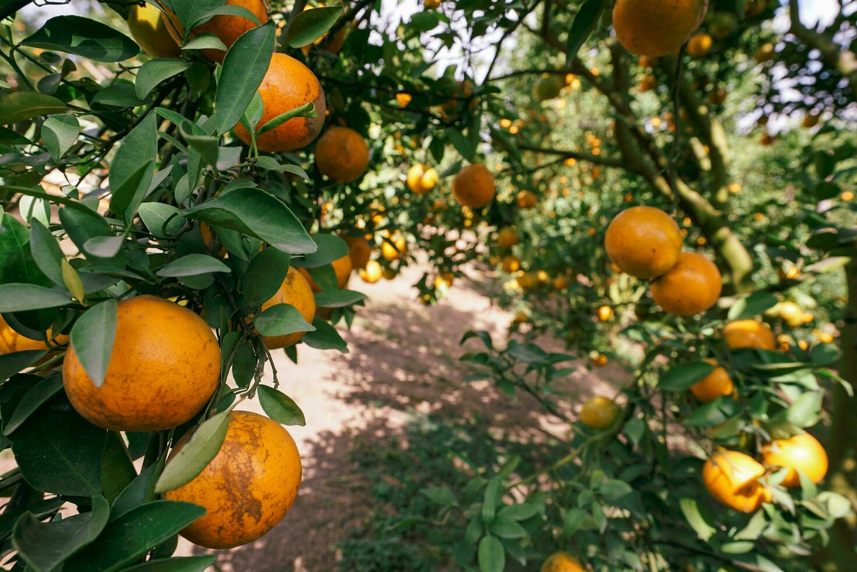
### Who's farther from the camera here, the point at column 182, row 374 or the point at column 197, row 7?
the point at column 197, row 7

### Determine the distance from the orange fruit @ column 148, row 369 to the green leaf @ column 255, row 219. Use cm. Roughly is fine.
roughly 8 cm

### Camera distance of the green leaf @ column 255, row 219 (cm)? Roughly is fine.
roughly 24 cm

